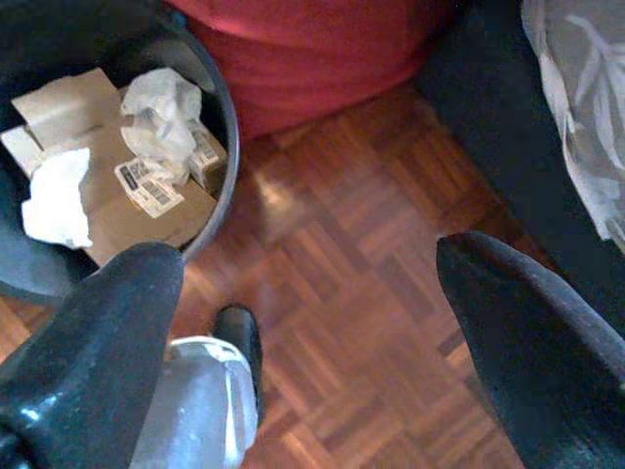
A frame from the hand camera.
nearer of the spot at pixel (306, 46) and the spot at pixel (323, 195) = The spot at pixel (306, 46).
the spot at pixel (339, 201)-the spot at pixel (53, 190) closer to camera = The spot at pixel (53, 190).
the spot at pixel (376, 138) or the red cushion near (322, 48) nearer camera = The red cushion near (322, 48).
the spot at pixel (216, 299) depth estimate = 645 millimeters.
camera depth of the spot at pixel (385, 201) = 657 millimeters.
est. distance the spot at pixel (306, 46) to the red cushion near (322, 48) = 26 millimeters.
